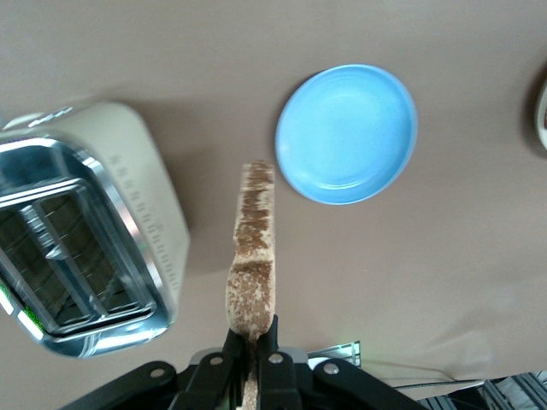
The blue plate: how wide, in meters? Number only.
0.205
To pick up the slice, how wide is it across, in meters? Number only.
0.017
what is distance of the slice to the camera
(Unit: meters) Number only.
0.142
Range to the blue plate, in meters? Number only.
0.476
